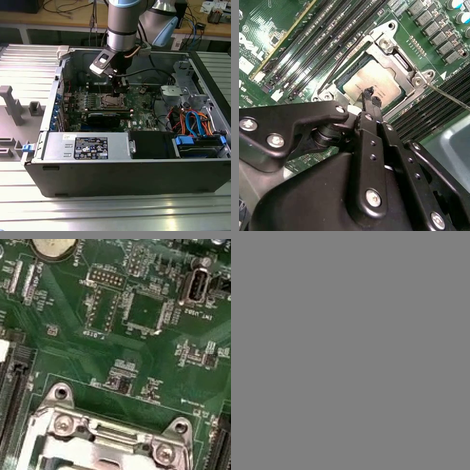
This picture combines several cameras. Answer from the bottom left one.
[INFO] direct distance the cpu cover near <101, 431>–the point at <43, 430>: 26 mm.
[INFO] depth of the point at <126, 309>: 188 mm.
[INFO] distance camera to the point at <43, 430>: 184 mm.
[INFO] Distance (the point at <126, 309>, the point at <171, 458>): 68 mm.
[INFO] the point at <208, 437> range from camera: 193 mm.
[INFO] the cpu cover near <101, 431> z distance from camera: 182 mm.
[INFO] the point at <171, 458> range from camera: 185 mm.
